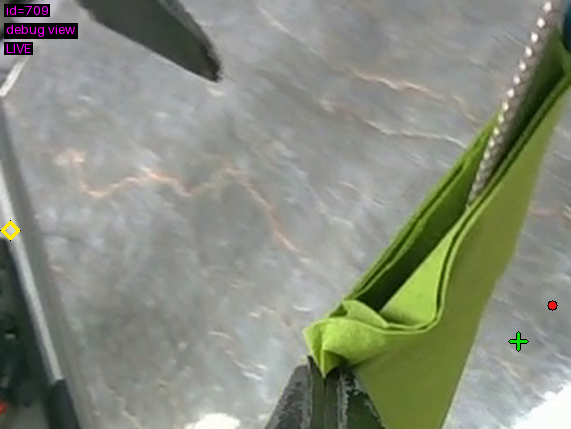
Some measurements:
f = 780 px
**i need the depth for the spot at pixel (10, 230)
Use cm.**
61.2 centimeters

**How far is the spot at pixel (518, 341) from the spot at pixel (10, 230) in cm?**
43.7 centimeters

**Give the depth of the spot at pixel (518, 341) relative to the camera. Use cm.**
30.0 centimeters

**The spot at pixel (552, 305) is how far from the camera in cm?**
29.4 centimeters

